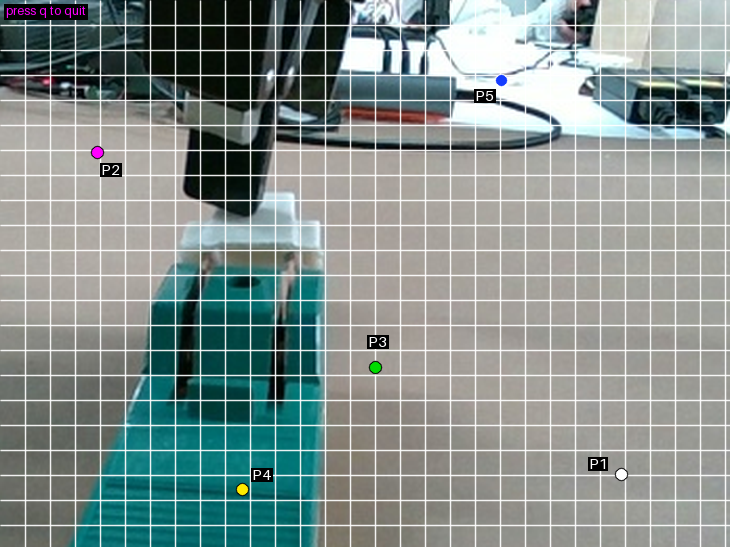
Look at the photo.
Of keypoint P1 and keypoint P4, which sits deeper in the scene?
Keypoint P1.
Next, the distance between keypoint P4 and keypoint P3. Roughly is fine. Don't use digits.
Twelve centimetres.
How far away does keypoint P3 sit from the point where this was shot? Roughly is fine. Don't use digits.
Twenty-seven centimetres.
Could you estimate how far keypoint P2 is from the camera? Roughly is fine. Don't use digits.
Forty-nine centimetres.
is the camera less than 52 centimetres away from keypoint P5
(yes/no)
No.
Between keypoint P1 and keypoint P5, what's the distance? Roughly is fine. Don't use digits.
Sixty-seven centimetres.
